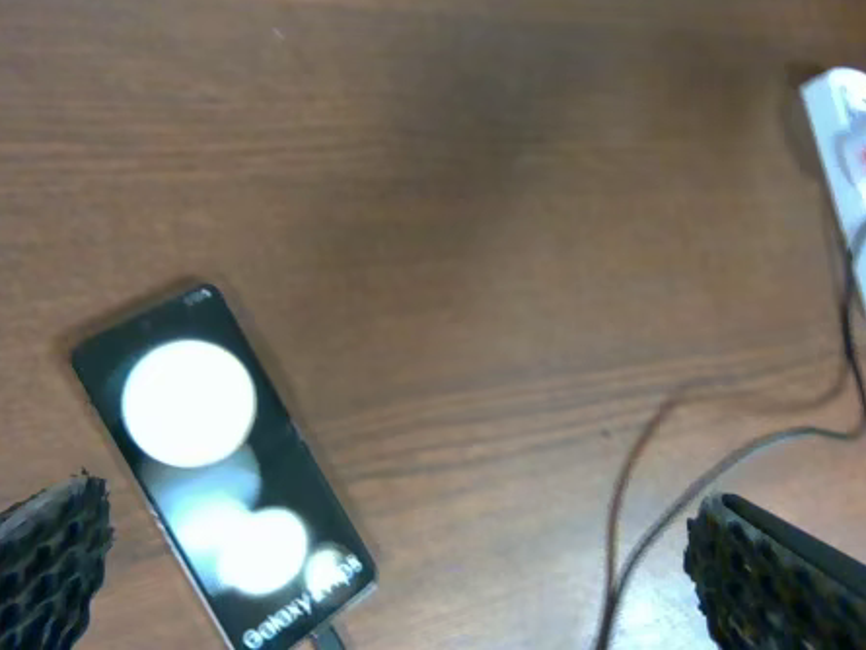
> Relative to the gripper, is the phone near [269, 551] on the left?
Yes.
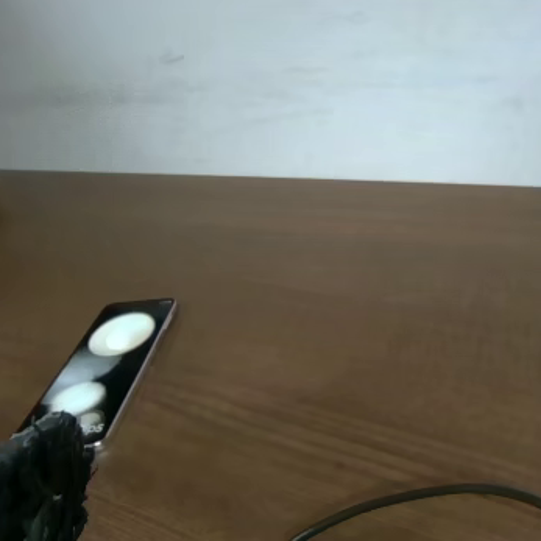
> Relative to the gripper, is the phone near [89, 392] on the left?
Yes.
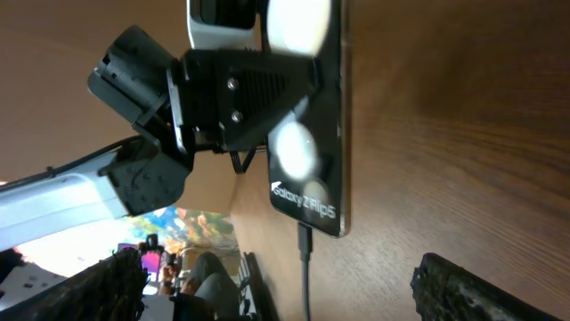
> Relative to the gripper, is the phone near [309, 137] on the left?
No.
